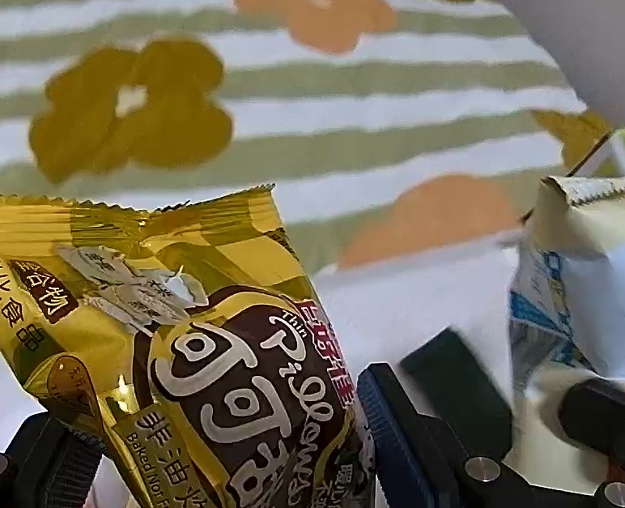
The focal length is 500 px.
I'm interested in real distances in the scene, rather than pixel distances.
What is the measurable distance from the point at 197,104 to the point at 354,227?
0.26m

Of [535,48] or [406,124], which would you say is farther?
[535,48]

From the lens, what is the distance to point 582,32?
985 mm

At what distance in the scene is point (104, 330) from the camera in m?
0.07

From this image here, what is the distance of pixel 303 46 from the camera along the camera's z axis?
72.7cm

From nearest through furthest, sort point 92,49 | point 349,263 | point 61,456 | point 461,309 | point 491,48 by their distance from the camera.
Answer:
point 61,456 < point 461,309 < point 349,263 < point 92,49 < point 491,48

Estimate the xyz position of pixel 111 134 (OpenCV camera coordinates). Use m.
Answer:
(-0.237, -0.143, 0.550)

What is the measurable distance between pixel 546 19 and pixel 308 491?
1.32 m

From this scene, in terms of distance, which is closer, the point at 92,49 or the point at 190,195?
the point at 190,195

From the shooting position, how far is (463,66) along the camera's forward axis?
31.91 inches

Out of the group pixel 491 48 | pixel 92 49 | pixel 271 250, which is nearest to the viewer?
pixel 271 250

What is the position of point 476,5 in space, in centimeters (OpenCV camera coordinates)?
(36.7, -52.1, 93.4)

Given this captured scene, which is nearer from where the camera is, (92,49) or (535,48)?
(92,49)

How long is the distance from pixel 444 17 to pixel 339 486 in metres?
0.97

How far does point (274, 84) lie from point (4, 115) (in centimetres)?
36.7

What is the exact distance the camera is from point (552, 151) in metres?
0.70

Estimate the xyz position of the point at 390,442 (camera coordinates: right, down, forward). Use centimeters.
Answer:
(1.7, 3.9, 9.8)

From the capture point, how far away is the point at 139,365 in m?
0.07

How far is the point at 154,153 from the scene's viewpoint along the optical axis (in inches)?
21.93

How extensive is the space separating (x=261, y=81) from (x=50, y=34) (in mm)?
327

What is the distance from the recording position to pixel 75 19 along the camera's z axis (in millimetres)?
639

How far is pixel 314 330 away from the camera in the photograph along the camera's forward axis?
9.7 cm

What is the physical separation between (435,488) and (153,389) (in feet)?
0.17
